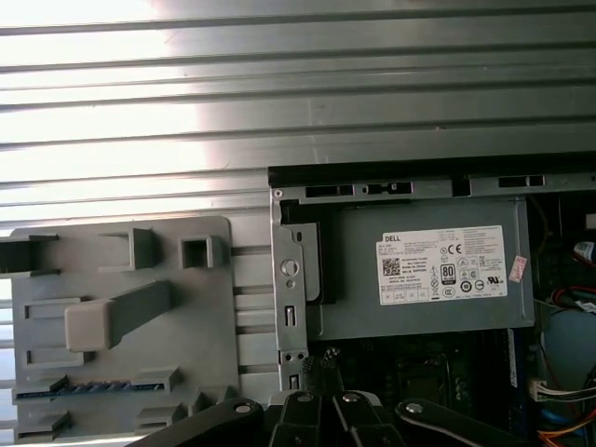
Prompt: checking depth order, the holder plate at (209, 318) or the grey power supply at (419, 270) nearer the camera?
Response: the grey power supply

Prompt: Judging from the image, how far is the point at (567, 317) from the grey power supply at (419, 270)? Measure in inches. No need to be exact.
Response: approximately 10 in

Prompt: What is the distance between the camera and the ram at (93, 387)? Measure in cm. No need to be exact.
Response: approximately 35 cm

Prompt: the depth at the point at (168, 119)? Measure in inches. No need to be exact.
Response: approximately 15 in

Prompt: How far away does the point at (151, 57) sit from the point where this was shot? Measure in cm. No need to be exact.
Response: approximately 38 cm

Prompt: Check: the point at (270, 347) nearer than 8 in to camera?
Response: no

